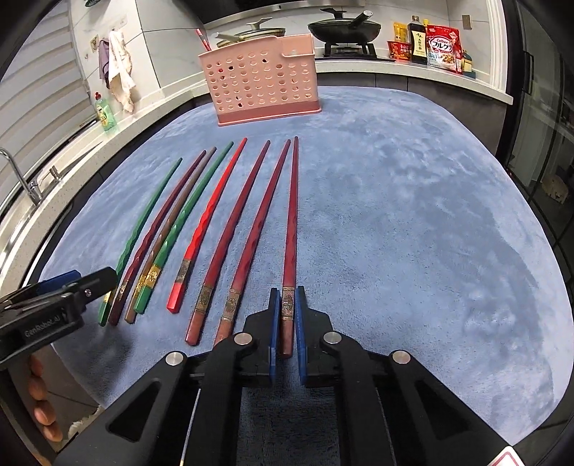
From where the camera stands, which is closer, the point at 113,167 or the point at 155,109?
the point at 113,167

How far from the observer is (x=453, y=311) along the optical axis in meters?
0.101

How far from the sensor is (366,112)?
1.005 ft

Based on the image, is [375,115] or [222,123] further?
[222,123]

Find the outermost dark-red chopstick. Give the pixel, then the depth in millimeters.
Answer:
(291, 229), 160 millimeters

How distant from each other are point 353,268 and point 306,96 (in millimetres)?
303

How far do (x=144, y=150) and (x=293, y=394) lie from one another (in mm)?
496

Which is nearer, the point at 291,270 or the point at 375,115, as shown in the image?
the point at 291,270

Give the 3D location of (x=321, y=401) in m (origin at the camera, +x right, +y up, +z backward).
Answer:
(0.016, -0.077, -0.086)

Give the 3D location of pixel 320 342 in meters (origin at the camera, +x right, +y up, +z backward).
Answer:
(0.011, -0.036, -0.073)

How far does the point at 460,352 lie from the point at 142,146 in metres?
0.610

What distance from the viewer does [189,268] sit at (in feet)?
0.480

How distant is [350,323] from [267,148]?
21.4 cm

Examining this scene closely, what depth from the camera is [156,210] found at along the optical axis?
208 millimetres

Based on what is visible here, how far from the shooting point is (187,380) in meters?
0.055

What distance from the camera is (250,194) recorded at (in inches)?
7.69

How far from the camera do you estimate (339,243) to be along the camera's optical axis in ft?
0.480

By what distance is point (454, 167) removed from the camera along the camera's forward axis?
0.186 meters

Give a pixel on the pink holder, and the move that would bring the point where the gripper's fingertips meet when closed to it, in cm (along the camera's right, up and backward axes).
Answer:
(265, 82), offset (-3.7, 28.6, -15.6)
